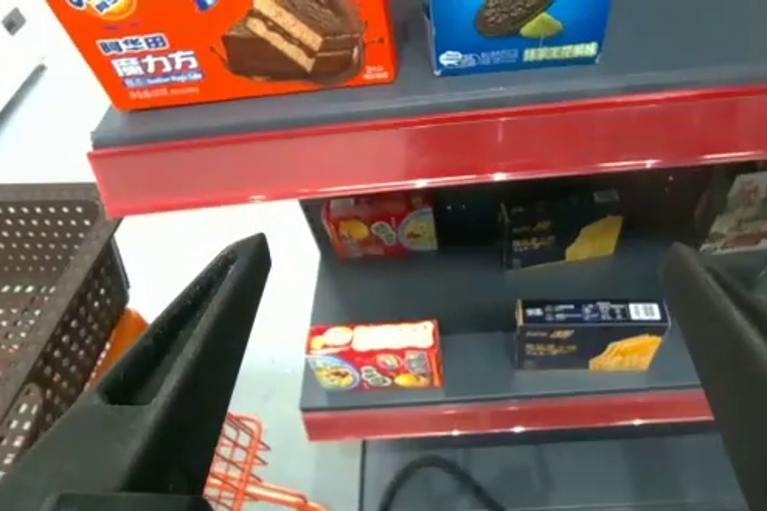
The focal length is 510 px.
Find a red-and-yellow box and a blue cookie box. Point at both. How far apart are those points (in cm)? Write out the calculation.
Red-and-yellow box: pixel (174, 52), depth ≈ 27.3 cm
Blue cookie box: pixel (468, 53), depth ≈ 27.6 cm
Offset across the image ≈ 15.7 cm
Depth offset = 27.6 - 27.3 = 0.3 cm
Total distance = √(offset across the image² + depth offset²) = √(15.7² + 0.3²) = 15.7 cm
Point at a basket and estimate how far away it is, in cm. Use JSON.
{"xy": [27, 274], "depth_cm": 40.9}
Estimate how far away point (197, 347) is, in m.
0.090
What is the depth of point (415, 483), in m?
0.933
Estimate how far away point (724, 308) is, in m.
0.099
